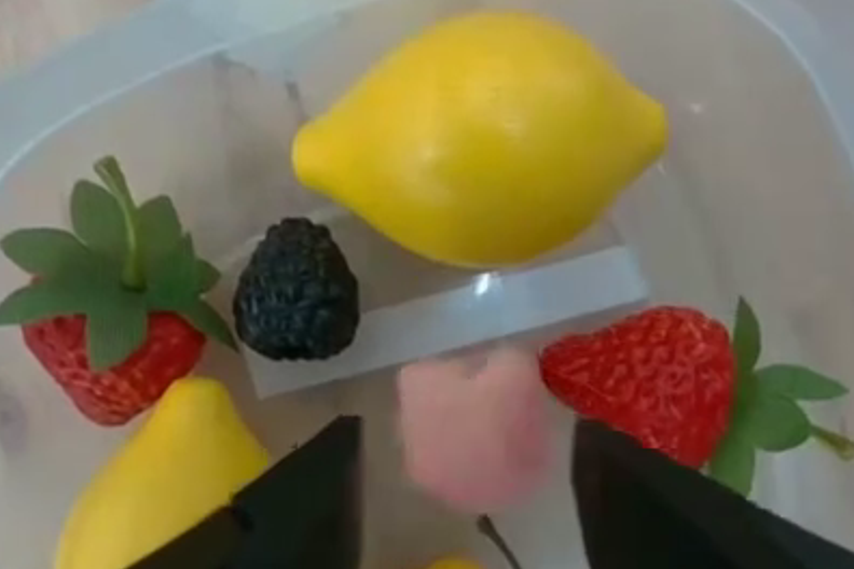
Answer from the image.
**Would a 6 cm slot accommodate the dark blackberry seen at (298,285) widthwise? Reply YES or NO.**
YES

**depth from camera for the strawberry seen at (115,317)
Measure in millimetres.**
137

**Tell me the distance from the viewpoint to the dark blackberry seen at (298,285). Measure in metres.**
0.131

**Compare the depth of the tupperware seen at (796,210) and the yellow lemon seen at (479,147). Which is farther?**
tupperware

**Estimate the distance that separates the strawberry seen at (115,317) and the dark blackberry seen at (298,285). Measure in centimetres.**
3.8

